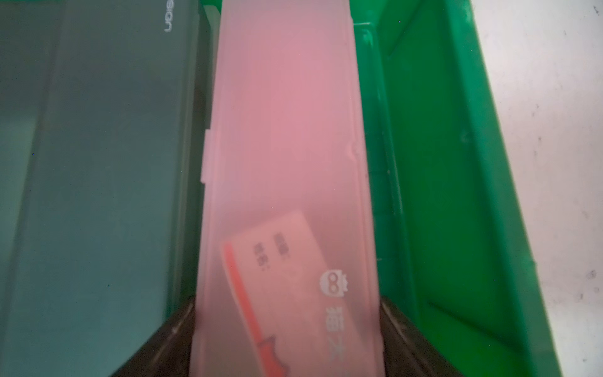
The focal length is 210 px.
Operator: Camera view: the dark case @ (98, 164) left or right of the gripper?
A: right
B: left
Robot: B
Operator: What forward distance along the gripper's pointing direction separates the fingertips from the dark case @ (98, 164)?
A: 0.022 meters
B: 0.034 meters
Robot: B
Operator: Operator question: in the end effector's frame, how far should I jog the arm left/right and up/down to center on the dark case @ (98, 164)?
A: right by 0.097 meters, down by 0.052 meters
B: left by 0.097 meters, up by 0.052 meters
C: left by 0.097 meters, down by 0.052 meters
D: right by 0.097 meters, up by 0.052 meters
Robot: B
